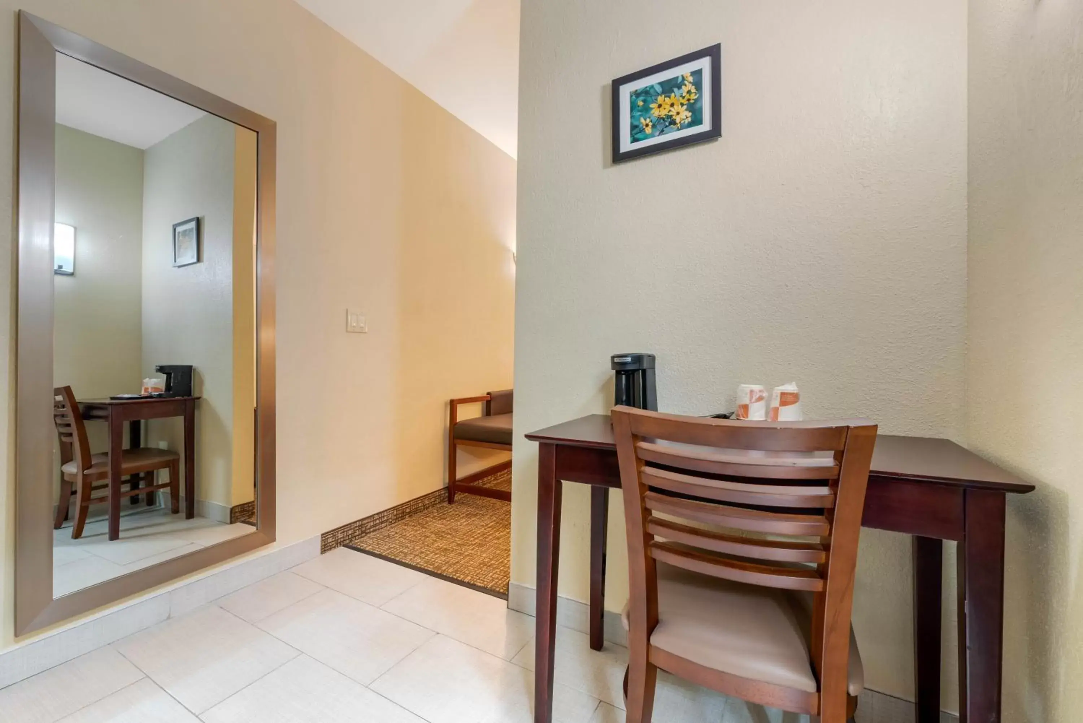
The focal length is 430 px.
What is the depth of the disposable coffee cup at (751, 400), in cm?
117.0
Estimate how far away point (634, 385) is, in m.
1.383
